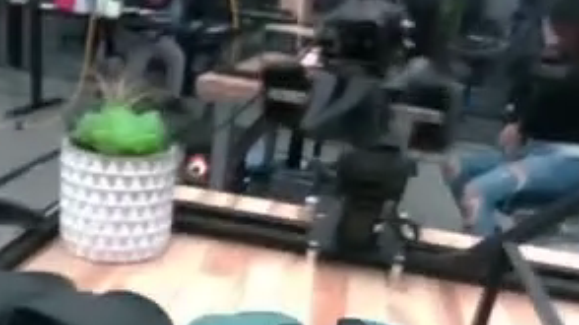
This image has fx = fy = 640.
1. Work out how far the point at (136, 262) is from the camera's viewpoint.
722 mm
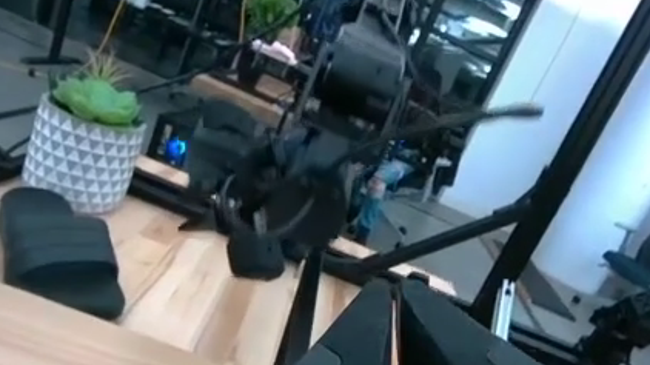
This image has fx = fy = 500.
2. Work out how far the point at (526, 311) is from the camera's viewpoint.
3457 mm
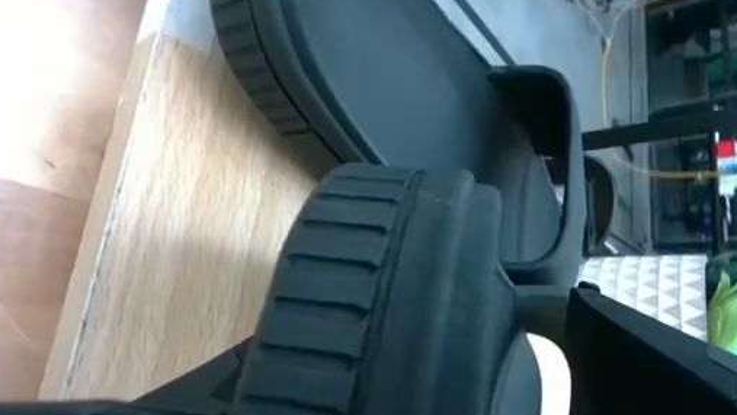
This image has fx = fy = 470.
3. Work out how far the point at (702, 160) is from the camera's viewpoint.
3699 mm
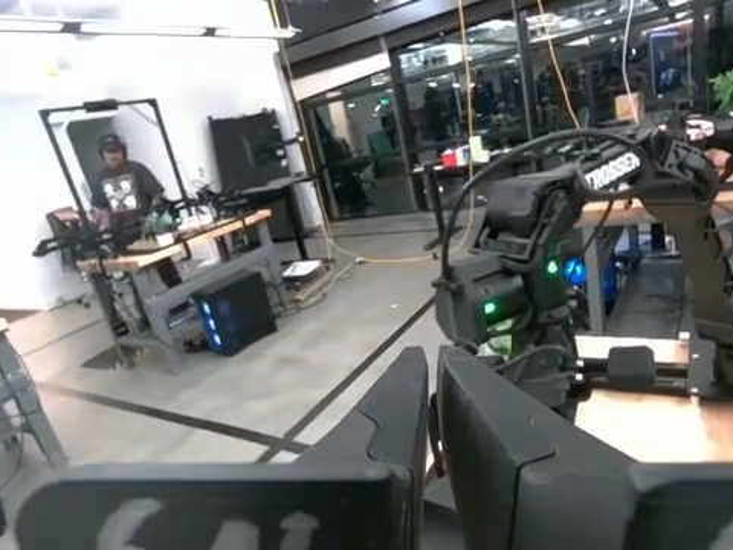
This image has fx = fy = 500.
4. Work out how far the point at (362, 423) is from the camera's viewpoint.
68 mm
